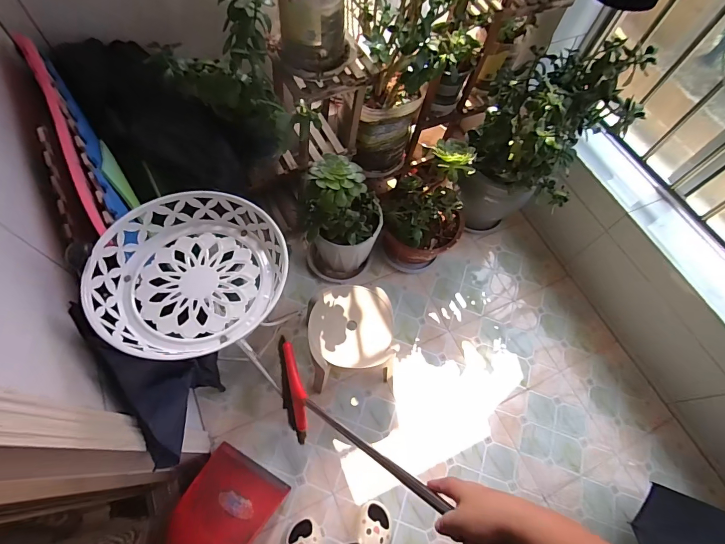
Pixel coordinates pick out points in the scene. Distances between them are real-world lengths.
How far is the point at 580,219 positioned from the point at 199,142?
130.9cm

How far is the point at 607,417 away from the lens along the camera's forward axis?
1276 mm

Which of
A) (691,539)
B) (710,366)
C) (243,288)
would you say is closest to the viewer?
(243,288)

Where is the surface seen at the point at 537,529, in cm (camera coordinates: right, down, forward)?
(17.1, 25.1, 36.5)

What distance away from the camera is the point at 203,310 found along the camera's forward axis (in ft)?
2.13

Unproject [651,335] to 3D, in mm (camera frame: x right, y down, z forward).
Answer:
(986, 217, 1276)

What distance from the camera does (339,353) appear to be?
3.471 feet

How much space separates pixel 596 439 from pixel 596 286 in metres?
0.55

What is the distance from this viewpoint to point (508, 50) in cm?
126.6

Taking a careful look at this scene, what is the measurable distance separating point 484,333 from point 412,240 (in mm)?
450

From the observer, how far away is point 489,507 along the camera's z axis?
408 mm

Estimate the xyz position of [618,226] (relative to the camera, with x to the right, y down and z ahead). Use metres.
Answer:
(0.847, -0.149, 1.238)

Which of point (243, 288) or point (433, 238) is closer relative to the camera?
point (243, 288)

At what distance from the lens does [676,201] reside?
1160 mm

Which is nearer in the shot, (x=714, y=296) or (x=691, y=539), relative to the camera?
(x=691, y=539)

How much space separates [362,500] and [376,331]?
518 mm

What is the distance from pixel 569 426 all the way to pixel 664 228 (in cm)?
73.6

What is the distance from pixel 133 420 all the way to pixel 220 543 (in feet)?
1.78

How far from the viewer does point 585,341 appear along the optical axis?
1.45m

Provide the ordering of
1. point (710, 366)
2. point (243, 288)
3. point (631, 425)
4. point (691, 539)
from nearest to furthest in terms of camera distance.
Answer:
point (243, 288)
point (691, 539)
point (710, 366)
point (631, 425)

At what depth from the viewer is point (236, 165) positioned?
1103 millimetres

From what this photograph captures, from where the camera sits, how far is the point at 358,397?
126.5 centimetres

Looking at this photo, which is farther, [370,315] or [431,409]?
[431,409]
